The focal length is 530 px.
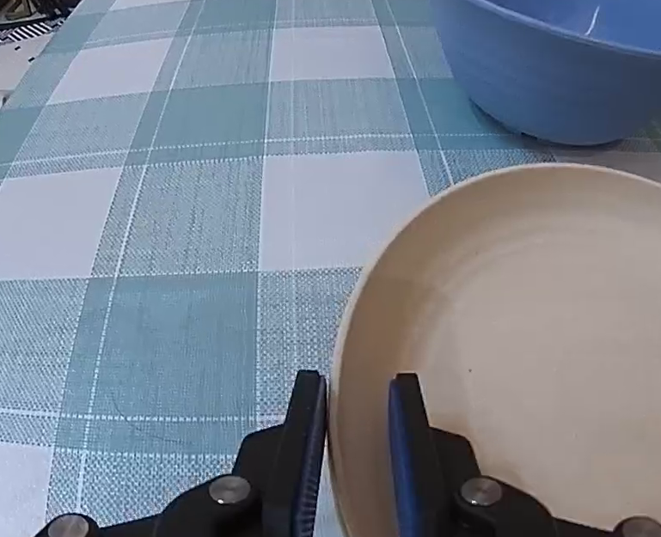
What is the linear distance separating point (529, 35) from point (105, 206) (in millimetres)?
247

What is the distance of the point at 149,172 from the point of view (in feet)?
0.986

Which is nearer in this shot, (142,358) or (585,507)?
(585,507)

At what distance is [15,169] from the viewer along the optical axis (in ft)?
1.013

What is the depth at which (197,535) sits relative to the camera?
69 millimetres

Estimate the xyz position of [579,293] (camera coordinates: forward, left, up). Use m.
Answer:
(0.191, -0.100, -0.011)

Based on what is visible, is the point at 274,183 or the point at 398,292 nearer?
the point at 398,292

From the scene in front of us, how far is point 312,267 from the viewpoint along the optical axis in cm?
25.2

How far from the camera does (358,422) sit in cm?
13.6

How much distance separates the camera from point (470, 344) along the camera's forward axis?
0.571ft

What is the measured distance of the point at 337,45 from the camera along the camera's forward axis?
398 mm

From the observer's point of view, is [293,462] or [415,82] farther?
[415,82]

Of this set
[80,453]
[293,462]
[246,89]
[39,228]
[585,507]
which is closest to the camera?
[293,462]

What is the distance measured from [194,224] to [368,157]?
110mm

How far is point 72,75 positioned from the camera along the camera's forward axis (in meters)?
0.388

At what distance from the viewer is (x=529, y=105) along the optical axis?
0.259 meters

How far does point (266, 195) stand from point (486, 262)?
0.136 metres

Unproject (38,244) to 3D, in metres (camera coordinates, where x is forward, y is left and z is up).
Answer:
(0.264, 0.168, 0.011)

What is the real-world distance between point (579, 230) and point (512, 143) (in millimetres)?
118

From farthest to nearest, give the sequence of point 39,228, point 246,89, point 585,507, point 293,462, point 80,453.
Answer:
point 246,89 > point 39,228 > point 80,453 > point 585,507 > point 293,462

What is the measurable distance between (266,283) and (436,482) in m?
0.172

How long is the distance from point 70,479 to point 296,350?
11.4cm

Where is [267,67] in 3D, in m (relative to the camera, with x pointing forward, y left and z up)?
(0.376, 0.050, 0.154)
